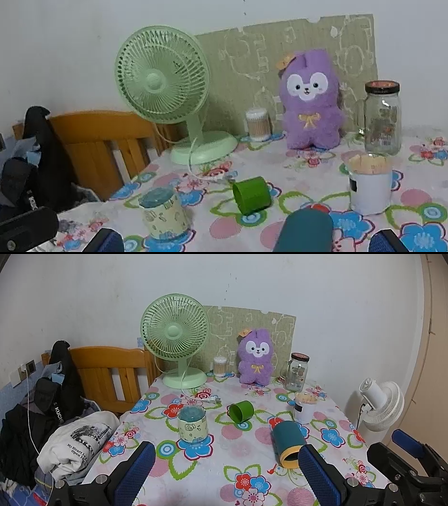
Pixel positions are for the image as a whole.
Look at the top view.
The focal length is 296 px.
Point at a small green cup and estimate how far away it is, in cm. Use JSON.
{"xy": [250, 195], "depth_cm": 44.2}
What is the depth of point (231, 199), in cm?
51.0
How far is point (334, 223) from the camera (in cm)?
39.8
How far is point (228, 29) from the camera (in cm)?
69.5
